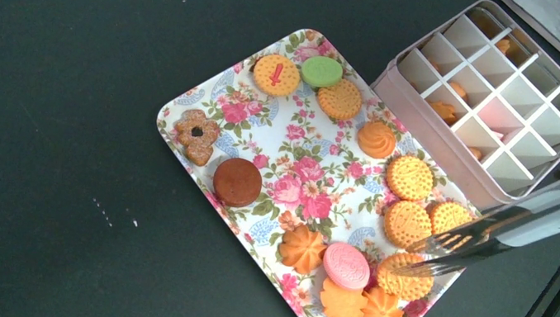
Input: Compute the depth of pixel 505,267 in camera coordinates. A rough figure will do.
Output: Pixel 505,267 sits about 15 inches away.
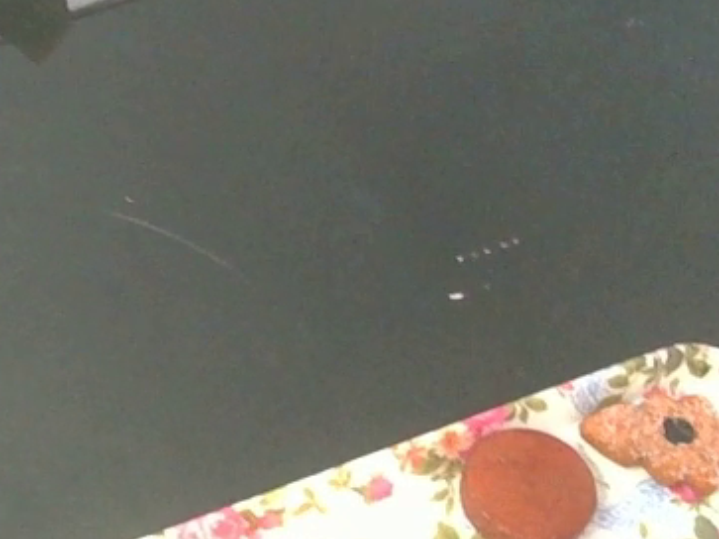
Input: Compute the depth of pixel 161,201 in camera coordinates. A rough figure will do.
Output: Pixel 161,201 sits about 16 inches away.
